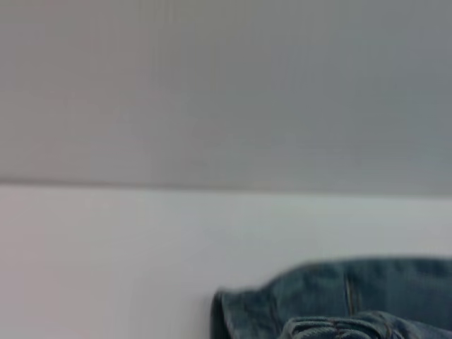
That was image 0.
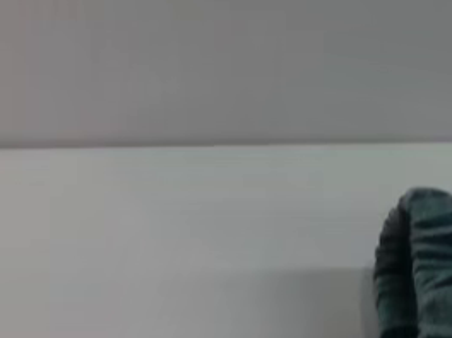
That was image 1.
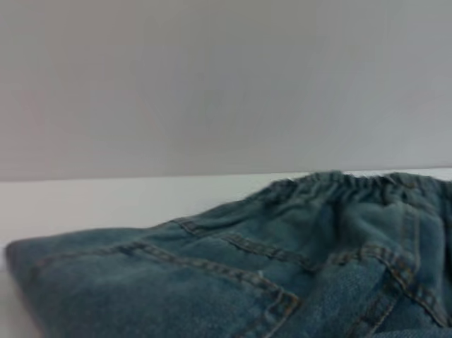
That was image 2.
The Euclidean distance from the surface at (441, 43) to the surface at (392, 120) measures 8.7 centimeters.
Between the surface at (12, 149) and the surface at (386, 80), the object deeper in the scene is the surface at (386, 80).
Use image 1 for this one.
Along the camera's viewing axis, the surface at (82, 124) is 40.2 centimeters out.
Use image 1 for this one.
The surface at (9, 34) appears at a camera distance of 37.1 centimeters.
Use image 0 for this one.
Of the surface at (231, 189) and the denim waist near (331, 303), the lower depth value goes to the denim waist near (331, 303).
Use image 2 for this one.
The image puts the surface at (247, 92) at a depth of 37.9 centimeters.
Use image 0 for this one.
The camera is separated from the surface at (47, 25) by 35.5 centimeters.
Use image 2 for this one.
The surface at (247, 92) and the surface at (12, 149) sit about 19.7 centimeters from each other.
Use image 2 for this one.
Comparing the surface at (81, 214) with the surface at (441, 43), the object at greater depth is the surface at (441, 43).
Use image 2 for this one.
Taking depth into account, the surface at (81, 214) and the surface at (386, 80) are 31.1 centimeters apart.
